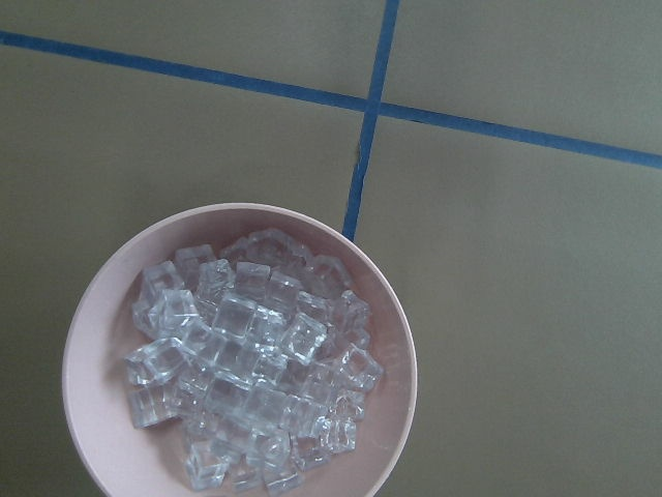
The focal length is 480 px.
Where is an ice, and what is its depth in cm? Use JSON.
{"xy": [189, 258], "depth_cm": 31.8}
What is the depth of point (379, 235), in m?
0.370
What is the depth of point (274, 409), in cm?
31.5
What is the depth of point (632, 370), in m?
0.372
